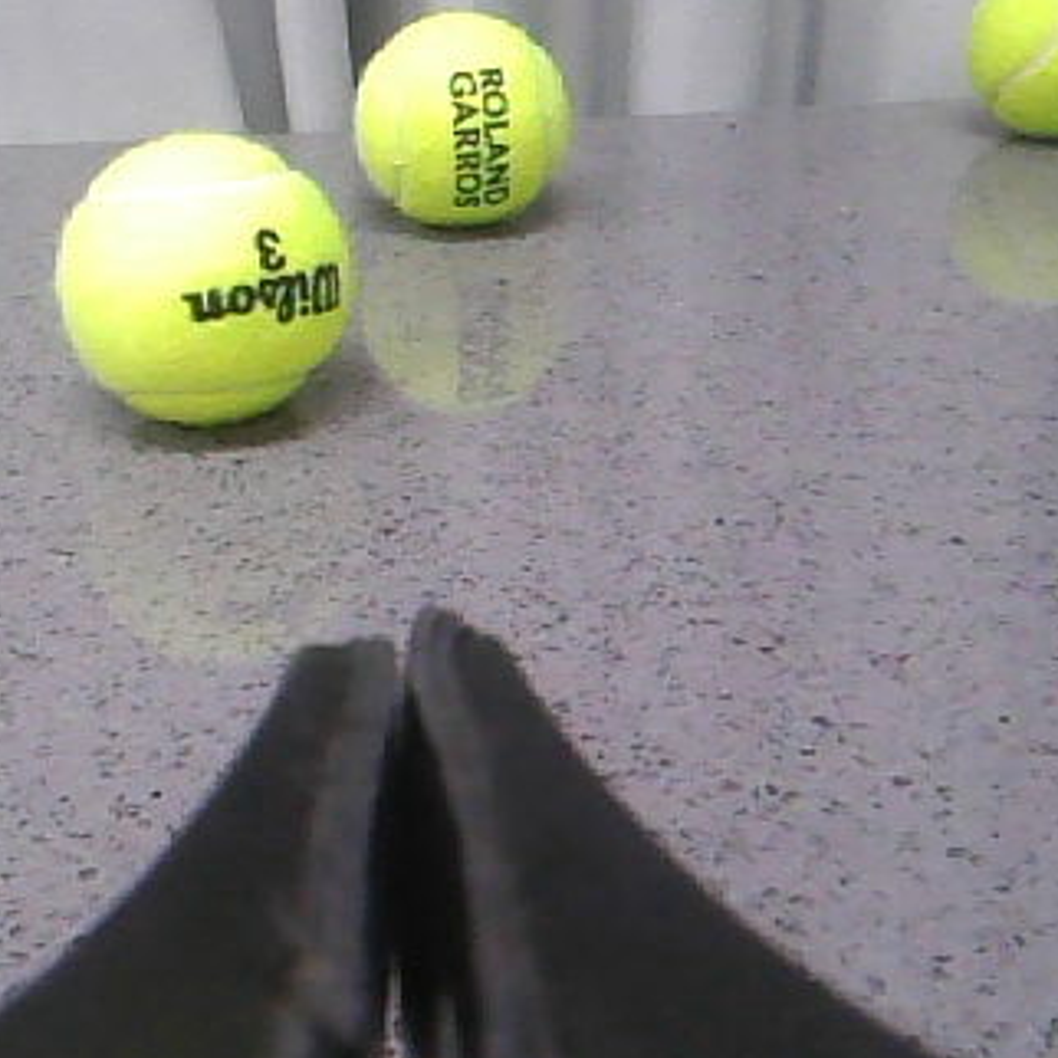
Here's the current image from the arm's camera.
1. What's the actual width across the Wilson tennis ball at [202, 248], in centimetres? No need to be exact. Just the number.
7
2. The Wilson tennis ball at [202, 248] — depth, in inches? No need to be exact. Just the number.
14
